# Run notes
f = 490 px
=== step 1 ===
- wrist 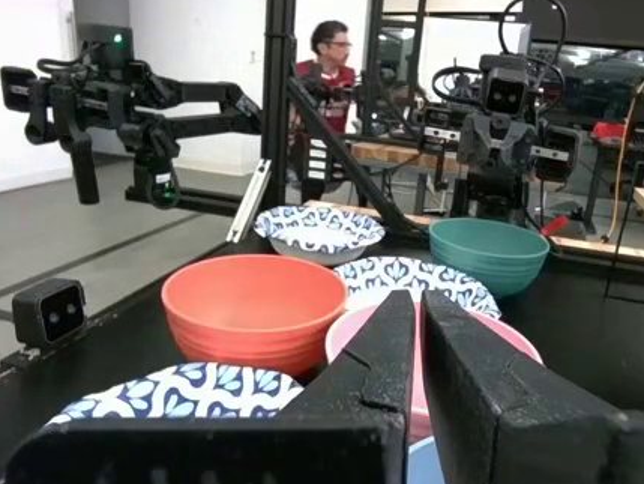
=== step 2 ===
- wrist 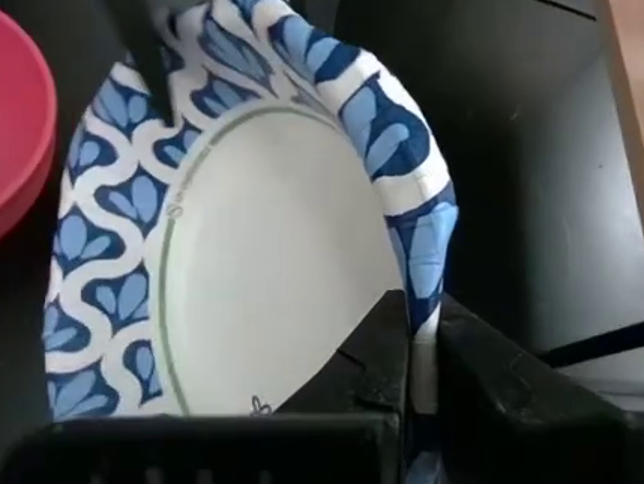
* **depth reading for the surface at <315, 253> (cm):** 15
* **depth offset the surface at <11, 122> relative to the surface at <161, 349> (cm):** 13
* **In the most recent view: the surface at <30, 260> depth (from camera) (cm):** 31
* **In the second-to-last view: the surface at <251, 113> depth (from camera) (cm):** 81
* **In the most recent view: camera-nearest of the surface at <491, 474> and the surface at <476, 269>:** surface at <491, 474>
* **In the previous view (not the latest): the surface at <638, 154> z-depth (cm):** 293
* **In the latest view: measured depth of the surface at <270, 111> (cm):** 15
